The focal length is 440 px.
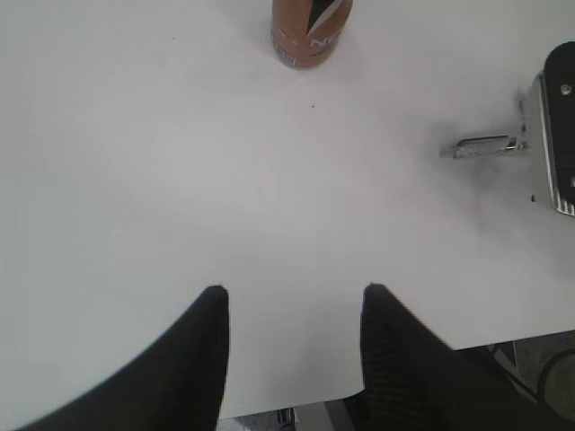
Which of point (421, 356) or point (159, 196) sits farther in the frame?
point (159, 196)

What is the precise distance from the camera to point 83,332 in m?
0.368

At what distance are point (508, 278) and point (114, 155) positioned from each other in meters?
0.358

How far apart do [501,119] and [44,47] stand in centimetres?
39.8

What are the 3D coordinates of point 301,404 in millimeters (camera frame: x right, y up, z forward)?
(12, -174, 381)

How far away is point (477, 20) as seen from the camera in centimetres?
39.7

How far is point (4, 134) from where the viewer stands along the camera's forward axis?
36.9 centimetres

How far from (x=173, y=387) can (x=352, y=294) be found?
324mm

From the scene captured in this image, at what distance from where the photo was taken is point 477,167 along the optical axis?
15.50 inches

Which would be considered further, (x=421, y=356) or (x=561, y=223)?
(x=561, y=223)

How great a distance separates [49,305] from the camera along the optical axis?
0.367 meters

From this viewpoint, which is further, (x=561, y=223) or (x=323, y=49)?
(x=561, y=223)

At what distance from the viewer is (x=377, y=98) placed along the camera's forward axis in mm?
390

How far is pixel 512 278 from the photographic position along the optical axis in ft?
1.292

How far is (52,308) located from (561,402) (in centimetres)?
146.5

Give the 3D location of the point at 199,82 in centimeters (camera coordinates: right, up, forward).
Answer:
(-7.5, 10.2, 38.0)

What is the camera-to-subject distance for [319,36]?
0.314 m

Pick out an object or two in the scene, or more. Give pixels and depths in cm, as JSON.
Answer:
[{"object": "coffee", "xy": [310, 37], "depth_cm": 31.5}]
